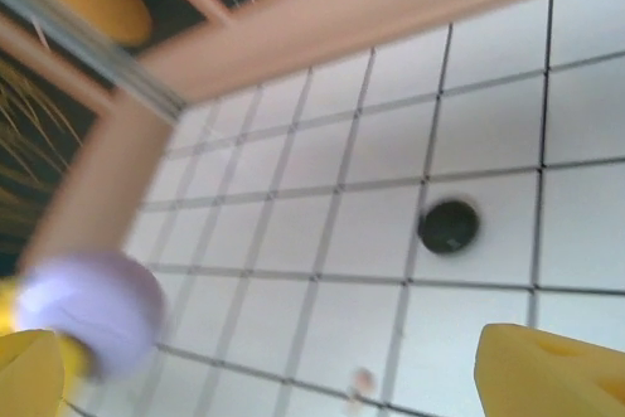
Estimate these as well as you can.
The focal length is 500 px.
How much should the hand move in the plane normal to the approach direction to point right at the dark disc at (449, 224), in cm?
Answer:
Right: 15.3cm; down: 14.7cm
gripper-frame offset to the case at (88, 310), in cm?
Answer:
Left: 5.6cm; down: 3.8cm; forward: 5.3cm
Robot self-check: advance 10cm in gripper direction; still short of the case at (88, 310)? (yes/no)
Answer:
No
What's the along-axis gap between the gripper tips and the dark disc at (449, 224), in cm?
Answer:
27.3cm
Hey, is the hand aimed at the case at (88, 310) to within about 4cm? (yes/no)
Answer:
No
